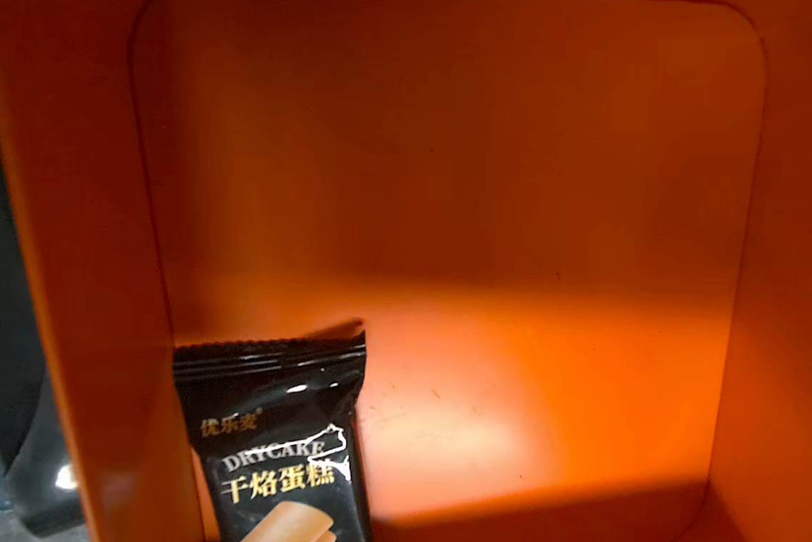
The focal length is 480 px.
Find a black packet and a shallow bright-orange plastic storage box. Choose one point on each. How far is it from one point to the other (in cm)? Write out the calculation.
Black packet: pixel (267, 396), depth ~ 13.6 cm
Shallow bright-orange plastic storage box: pixel (568, 124), depth ~ 14.4 cm
Difference in the image plane ~ 11.4 cm
Depth difference = 14.4 - 13.6 = 0.8 cm
Total distance = sqrt(difference in the image plane**2 + depth difference**2) = sqrt(11.4**2 + 0.8**2) = 11.4 cm
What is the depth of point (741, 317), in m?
0.170
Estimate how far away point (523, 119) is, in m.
0.141
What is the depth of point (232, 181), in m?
0.130
